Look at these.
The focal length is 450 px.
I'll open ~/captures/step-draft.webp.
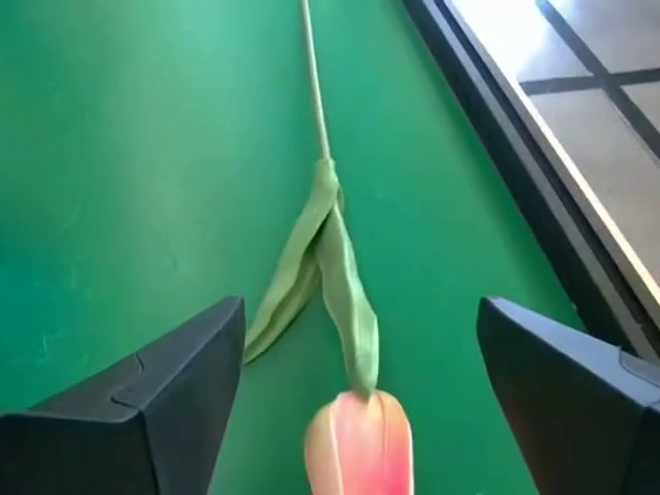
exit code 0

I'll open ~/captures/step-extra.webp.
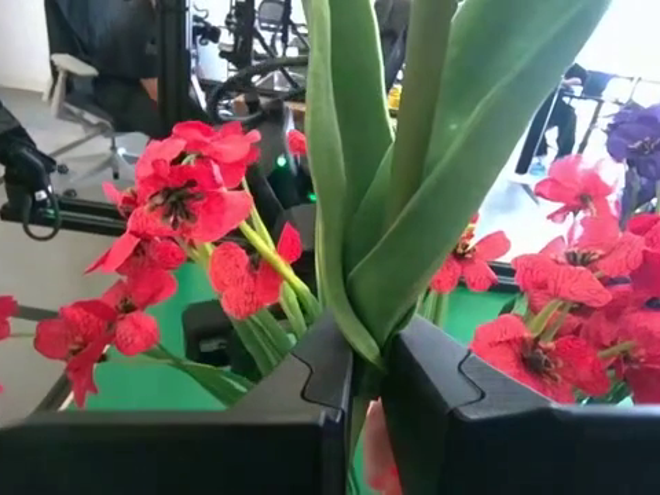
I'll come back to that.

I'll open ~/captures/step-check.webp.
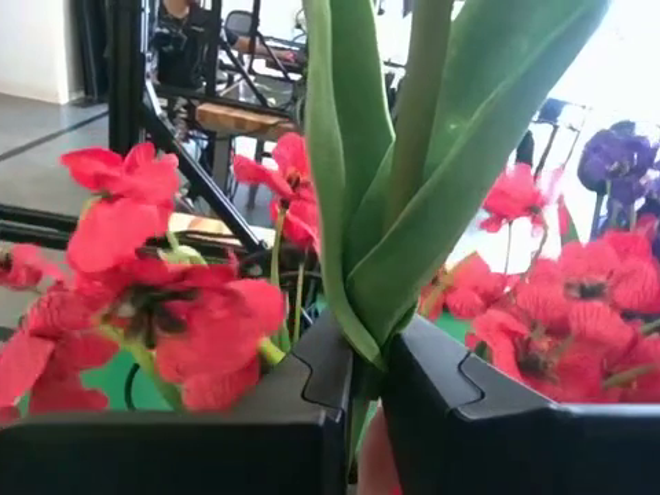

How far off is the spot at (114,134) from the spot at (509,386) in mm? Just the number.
624
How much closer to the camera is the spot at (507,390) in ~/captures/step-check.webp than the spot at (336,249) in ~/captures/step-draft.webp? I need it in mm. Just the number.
113
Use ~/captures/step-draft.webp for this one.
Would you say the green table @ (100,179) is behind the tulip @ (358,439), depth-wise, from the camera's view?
yes
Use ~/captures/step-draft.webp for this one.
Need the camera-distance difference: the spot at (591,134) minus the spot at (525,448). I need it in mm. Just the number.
1357
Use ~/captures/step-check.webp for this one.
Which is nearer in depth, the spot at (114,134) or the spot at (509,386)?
spot at (509,386)
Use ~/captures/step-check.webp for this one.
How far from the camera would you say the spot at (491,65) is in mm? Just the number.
78
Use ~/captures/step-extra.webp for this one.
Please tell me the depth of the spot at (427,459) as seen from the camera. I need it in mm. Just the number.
70
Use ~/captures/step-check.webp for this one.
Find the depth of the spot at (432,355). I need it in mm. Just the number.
74
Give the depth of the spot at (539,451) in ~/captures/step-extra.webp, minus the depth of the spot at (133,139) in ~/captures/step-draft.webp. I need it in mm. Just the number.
-192
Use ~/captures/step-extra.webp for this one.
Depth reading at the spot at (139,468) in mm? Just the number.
34
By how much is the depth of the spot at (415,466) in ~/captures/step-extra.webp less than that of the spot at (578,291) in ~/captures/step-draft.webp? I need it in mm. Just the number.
103
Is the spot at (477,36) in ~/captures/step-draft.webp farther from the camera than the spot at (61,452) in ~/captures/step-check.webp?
yes
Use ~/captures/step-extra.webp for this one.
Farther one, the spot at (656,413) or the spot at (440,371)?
spot at (440,371)
